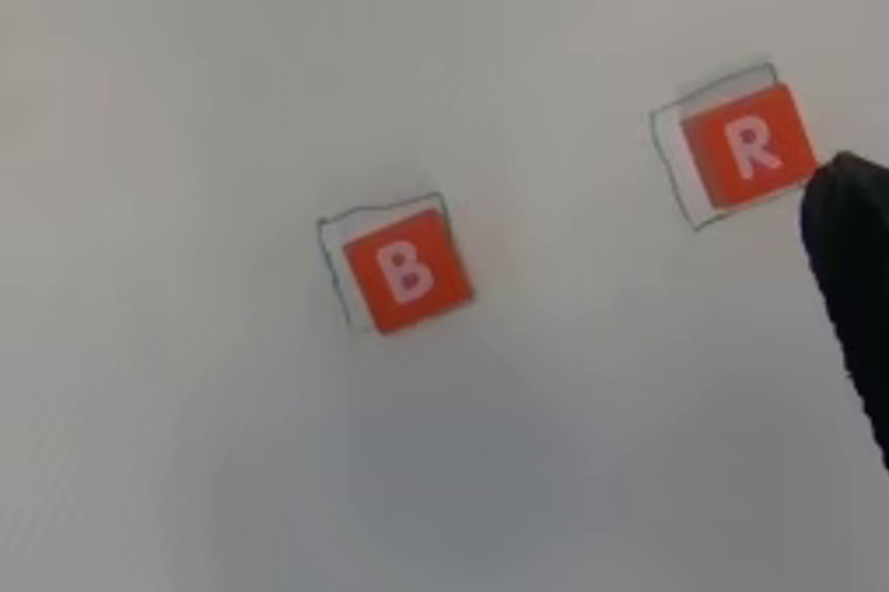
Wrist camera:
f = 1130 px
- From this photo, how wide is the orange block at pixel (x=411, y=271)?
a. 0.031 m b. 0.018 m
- a
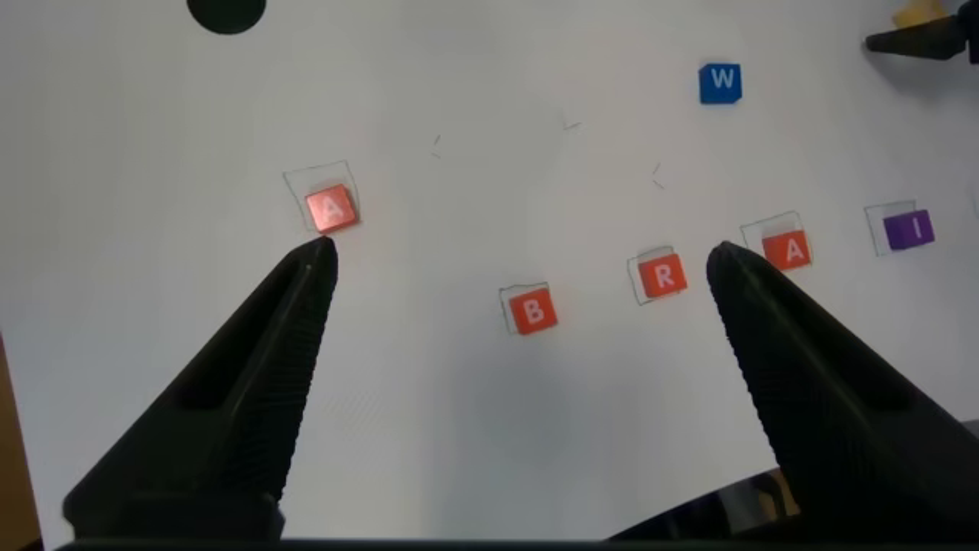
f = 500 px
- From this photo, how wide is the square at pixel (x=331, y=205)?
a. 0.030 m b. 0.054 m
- a
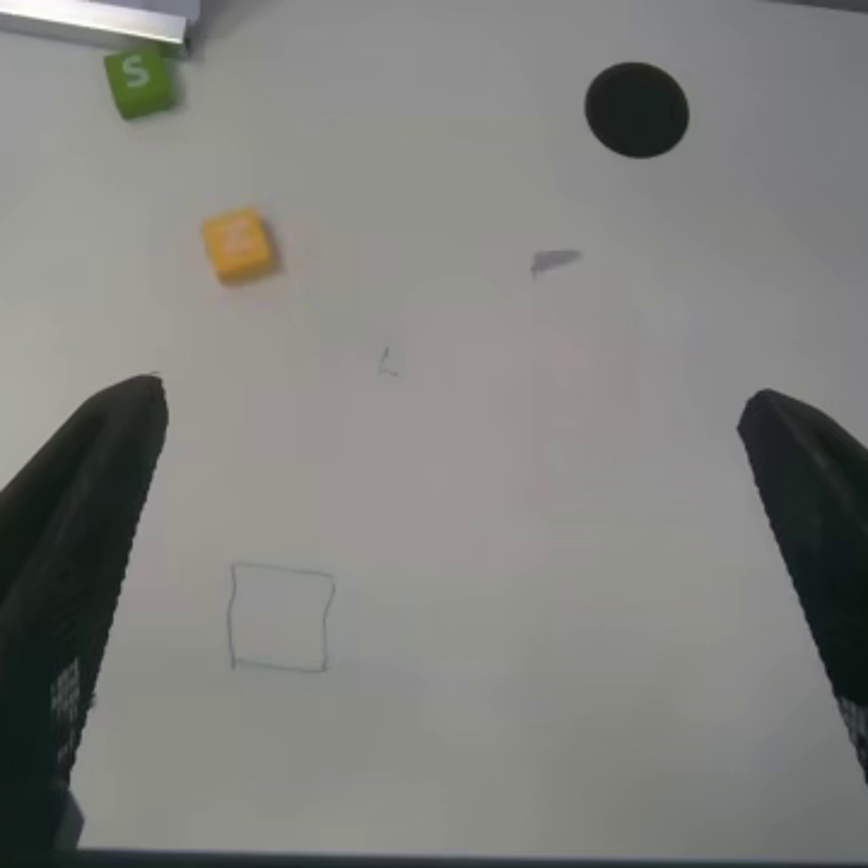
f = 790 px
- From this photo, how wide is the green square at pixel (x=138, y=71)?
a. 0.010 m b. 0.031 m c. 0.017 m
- b
